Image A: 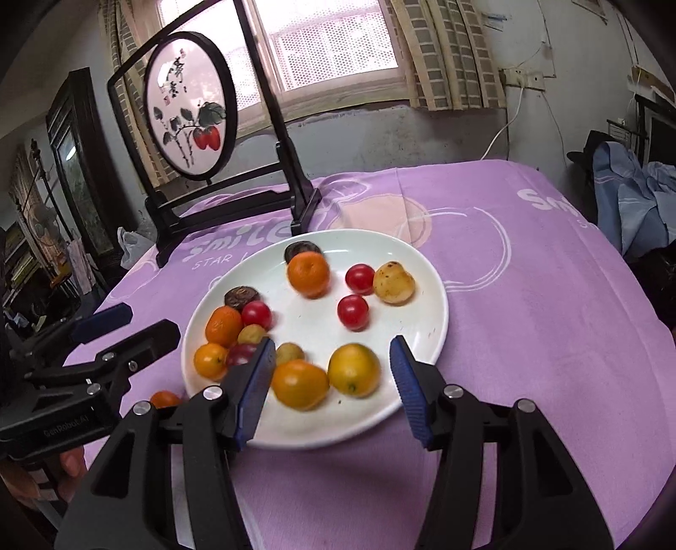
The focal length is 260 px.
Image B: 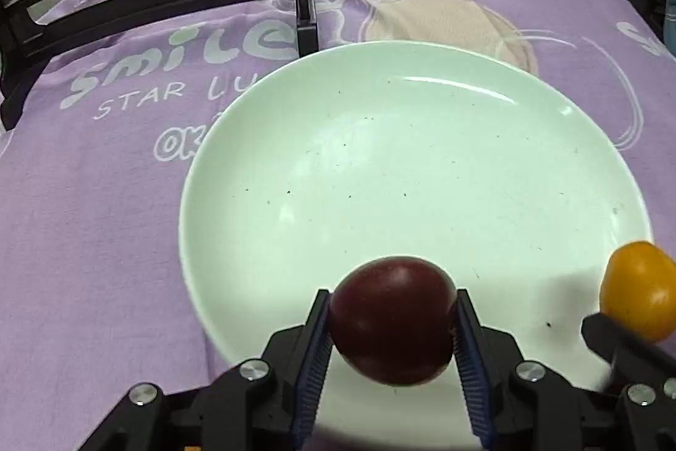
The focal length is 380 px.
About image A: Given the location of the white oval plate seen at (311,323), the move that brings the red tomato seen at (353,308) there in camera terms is 3.9 cm left, 1.9 cm down and 2.9 cm forward.
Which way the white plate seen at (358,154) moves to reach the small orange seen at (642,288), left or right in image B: right.
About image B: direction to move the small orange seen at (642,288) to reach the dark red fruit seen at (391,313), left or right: left
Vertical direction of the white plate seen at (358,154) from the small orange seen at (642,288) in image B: up
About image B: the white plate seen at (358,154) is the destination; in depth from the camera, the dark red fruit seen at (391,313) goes farther
